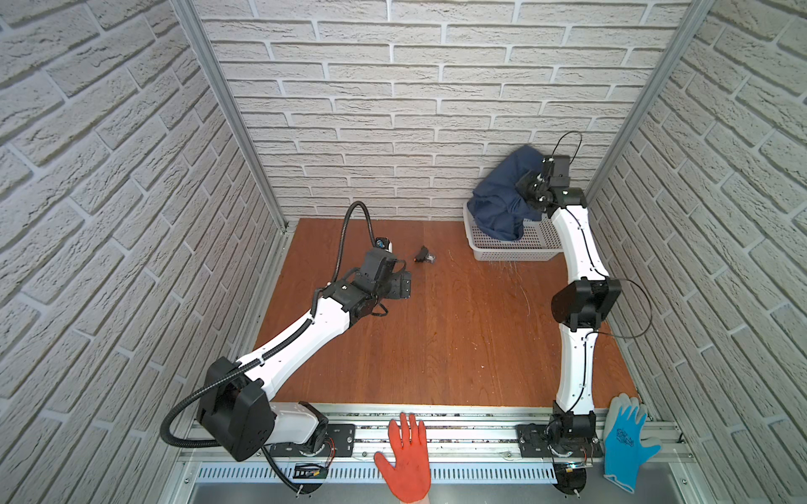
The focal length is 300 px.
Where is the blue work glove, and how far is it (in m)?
(624, 452), 0.744 m
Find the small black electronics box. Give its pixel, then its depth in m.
(302, 470), 0.737 m
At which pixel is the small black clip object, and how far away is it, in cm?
(423, 255), 112.3 cm
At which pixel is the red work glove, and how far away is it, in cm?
(411, 477), 70.2 cm
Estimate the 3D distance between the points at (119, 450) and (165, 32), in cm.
87.0
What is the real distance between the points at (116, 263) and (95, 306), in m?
0.080
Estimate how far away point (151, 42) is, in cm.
63.1
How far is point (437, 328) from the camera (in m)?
0.960
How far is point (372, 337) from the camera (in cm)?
93.3
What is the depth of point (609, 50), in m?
0.809
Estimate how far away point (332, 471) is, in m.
0.716
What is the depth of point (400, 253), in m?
1.152
